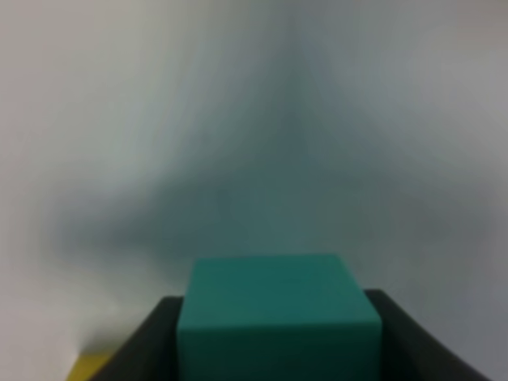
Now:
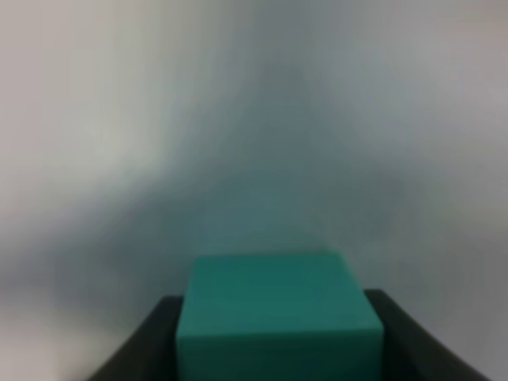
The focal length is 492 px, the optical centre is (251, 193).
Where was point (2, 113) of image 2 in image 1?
[59, 138]
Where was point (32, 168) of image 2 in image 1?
[78, 180]
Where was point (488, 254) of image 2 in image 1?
[421, 260]
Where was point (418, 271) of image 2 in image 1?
[367, 271]
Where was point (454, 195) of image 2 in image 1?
[394, 213]
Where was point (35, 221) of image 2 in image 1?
[77, 220]
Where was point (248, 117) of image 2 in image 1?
[240, 148]
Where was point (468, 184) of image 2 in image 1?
[405, 205]
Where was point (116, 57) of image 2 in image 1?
[145, 101]
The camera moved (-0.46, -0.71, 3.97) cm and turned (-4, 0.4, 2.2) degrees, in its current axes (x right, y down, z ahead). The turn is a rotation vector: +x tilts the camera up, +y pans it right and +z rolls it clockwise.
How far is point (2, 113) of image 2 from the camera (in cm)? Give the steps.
In image 1: (59, 138)
Lens distortion: small
Without the rotation = (59, 138) rotated by (4, -0.4, -2.2) degrees = (50, 110)
Shift in x = 50 - 2 = 48 px
Pixels from centre = 50 - 251 = -201 px
Depth = (focal length · move right - pixels from centre · move ahead) / shift = (492 · (-0.46) - (-201) · 3.97) / 48 = (-226.32 - (-797.97)) / 48 = 571.65 / 48 = 11.9 cm
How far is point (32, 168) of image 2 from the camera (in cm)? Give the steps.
In image 1: (78, 180)
Lens distortion: small
Without the rotation = (78, 180) rotated by (4, -0.4, -2.2) degrees = (72, 152)
Shift in x = 72 - 32 = 40 px
Pixels from centre = 72 - 251 = -179 px
Depth = (focal length · move right - pixels from centre · move ahead) / shift = (492 · (-0.46) - (-179) · 3.97) / 40 = (-226.32 - (-710.63)) / 40 = 484.31 / 40 = 12.1 cm
